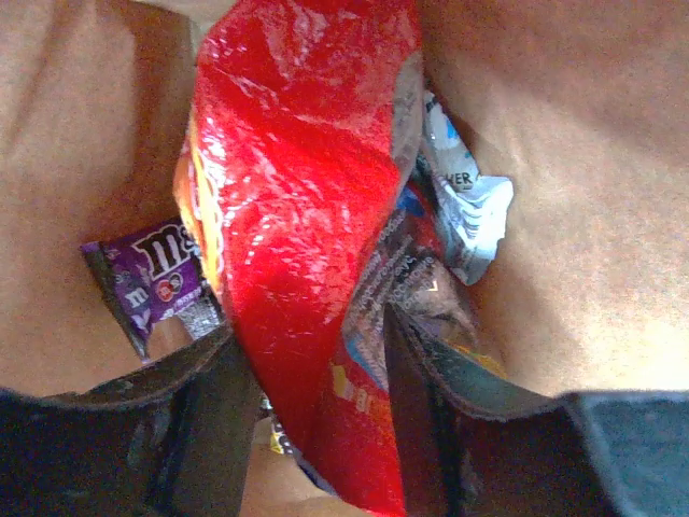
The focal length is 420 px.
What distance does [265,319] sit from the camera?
0.11 meters

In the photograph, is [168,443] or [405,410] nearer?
[168,443]

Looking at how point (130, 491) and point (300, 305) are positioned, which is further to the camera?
point (300, 305)

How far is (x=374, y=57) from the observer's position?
0.11m

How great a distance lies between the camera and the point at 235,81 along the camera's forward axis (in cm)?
9.9

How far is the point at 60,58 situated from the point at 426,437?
0.571 ft

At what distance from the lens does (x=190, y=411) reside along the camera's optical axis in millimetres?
74

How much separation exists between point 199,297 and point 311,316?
165 millimetres

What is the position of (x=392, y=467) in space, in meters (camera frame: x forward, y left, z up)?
(0.134, -0.016, -0.066)

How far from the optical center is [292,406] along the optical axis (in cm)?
11.9

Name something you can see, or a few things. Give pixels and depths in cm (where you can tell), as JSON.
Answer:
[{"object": "large red-orange chip bag", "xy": [291, 205], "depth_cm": 10.3}, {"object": "dark purple candy pack", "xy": [156, 269], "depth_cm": 21.6}, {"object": "clear crinkly wrapper", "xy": [468, 210]}]

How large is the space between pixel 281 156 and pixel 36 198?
0.374 ft

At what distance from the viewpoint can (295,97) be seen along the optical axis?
102 millimetres

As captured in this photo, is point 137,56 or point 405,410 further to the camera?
point 137,56

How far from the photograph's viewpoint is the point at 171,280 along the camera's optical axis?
0.23 meters

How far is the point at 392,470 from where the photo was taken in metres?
0.13

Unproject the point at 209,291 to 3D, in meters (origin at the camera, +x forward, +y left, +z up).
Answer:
(0.261, 0.083, -0.019)

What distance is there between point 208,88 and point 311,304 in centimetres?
5.8
